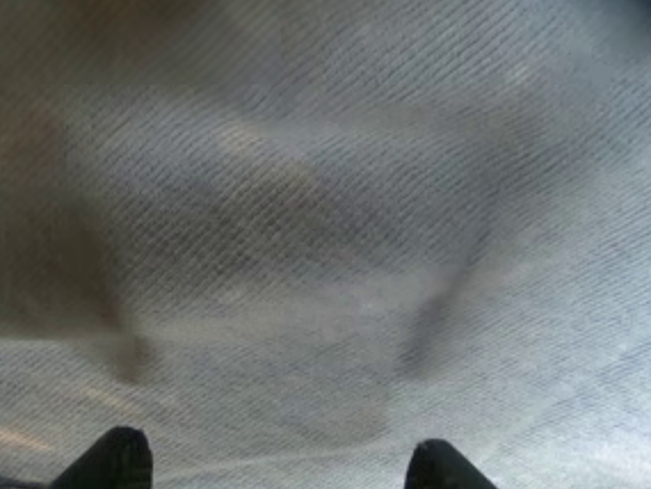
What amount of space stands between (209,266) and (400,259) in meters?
0.024

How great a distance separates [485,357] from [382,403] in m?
0.017

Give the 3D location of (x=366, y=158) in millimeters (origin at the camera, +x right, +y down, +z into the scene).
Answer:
(5, -10, 85)

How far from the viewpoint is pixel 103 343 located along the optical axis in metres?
0.099

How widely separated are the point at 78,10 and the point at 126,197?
23 mm

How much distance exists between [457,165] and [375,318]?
25 mm

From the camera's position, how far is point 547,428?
4.72 inches

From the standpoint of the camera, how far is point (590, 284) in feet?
0.332

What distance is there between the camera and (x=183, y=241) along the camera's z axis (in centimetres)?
8.9

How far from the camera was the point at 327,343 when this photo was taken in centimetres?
10.3

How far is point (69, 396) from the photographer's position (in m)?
0.105

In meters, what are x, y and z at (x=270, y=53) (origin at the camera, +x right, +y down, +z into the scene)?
(-0.006, -0.020, 0.076)

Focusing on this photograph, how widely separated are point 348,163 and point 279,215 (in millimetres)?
11

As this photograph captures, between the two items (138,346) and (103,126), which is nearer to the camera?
(103,126)

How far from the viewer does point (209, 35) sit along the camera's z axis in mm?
73

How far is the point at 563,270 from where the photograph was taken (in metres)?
0.099

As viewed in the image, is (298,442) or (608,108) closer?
(608,108)

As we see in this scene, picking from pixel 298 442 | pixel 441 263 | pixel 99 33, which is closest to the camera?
pixel 99 33

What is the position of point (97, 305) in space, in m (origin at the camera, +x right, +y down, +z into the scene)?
(-0.029, 0.008, 0.094)

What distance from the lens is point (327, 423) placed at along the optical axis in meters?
0.114

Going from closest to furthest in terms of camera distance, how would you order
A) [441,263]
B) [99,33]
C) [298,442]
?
1. [99,33]
2. [441,263]
3. [298,442]

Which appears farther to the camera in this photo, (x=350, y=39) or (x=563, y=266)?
(x=563, y=266)
